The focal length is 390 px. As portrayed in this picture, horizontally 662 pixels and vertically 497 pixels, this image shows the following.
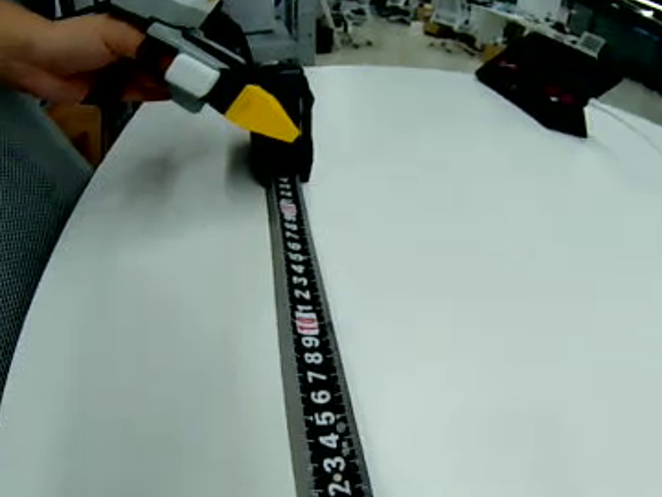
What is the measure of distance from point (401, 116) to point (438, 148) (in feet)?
0.279

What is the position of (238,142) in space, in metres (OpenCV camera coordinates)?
(-0.091, -0.107, 0.370)

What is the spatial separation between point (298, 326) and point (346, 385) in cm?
3.9

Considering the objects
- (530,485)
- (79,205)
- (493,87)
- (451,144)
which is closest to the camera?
(530,485)

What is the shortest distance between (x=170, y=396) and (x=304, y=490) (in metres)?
0.076

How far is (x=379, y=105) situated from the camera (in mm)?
445

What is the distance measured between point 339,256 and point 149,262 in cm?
12.4

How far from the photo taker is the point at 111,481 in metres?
0.127

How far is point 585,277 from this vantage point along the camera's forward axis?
0.221 m

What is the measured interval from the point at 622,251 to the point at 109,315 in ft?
1.187

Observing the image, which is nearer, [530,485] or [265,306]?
[530,485]

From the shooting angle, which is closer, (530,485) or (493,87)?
(530,485)

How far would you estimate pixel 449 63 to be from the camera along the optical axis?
3080 mm

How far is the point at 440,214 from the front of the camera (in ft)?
0.871

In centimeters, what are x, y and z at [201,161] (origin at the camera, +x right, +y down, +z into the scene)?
(-11.9, -8.5, 34.5)

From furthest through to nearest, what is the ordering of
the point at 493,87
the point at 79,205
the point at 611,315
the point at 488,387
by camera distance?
the point at 493,87
the point at 79,205
the point at 611,315
the point at 488,387

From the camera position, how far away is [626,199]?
12.01 inches

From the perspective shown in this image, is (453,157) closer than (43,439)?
No

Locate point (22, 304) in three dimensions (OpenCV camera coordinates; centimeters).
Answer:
(-24.9, 2.8, 24.1)

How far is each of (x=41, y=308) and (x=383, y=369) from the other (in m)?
0.226

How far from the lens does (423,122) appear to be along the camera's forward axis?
15.95 inches

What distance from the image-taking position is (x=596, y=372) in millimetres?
167

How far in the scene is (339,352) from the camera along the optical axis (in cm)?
18.1
